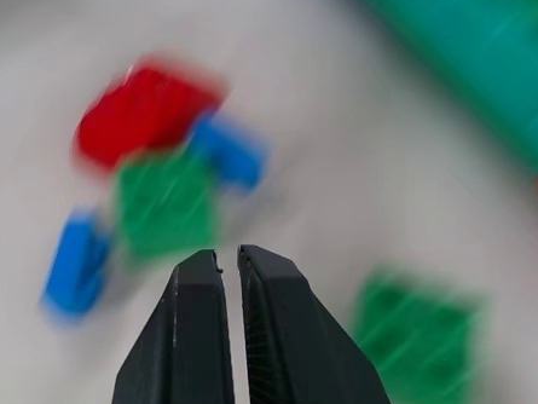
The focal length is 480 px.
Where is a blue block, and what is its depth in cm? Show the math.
Location: (237, 155)
Endpoints: (192, 128), (261, 174)
Apparent size = sqrt((261 - 192)**2 + (174 - 128)**2) = 83 px
Physical size ~ 3.2 cm
Distance from the camera = focal length * physical size / apparent size = 480 * 3.2 / 83 = 18.5 cm
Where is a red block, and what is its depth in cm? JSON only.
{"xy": [148, 110], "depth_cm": 18.4}
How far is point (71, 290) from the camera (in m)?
0.152
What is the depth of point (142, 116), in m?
0.182
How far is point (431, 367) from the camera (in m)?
0.131
